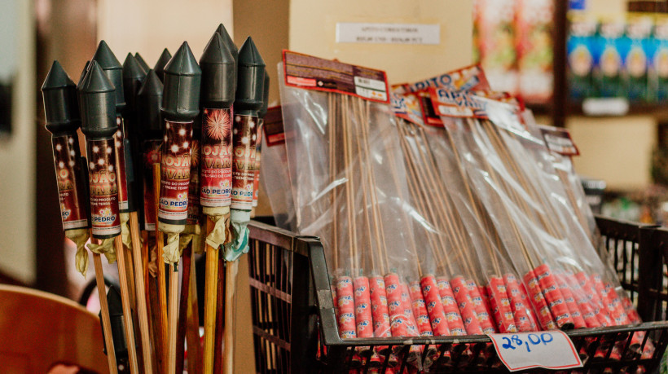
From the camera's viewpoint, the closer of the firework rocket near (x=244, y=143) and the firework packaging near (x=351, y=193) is the firework rocket.
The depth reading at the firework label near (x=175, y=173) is 0.98 m.
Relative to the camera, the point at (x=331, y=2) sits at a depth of 1.42 m.
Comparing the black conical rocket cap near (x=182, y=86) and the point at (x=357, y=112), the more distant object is the point at (x=357, y=112).
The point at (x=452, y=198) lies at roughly 1.27 m from the camera.
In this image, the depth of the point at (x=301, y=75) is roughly 1.25 m.
